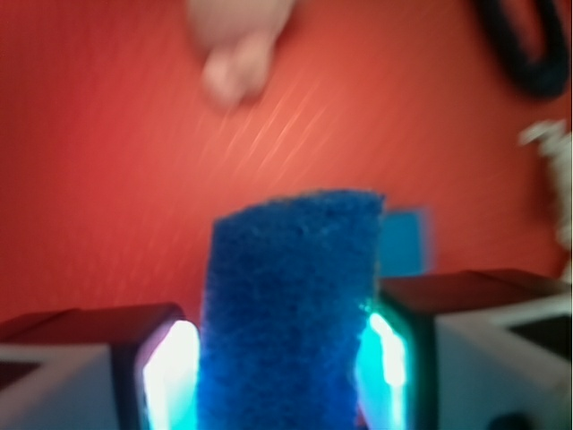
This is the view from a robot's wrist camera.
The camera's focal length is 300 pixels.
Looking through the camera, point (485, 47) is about 13.7 centimetres away.
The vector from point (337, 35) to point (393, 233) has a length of 9.3 centimetres.
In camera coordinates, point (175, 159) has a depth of 13.1 centimetres.
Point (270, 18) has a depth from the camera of 11.3 centimetres.
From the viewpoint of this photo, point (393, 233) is 12.6 centimetres away.
